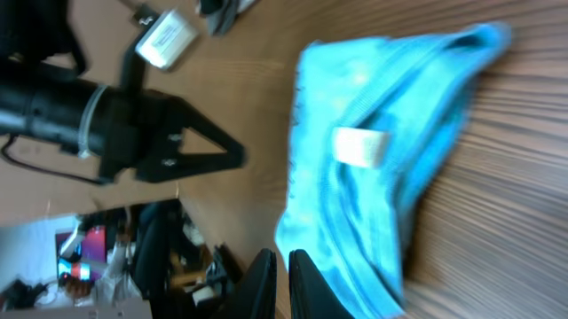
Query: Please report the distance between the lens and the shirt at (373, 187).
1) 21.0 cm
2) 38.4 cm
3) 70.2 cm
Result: 1
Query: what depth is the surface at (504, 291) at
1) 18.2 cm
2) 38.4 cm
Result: 1
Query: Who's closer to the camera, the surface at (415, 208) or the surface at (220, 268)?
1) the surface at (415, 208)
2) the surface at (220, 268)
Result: 1
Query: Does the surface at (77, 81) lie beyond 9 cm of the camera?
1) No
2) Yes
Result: 2
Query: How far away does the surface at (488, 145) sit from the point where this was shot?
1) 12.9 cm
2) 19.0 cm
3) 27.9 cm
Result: 2
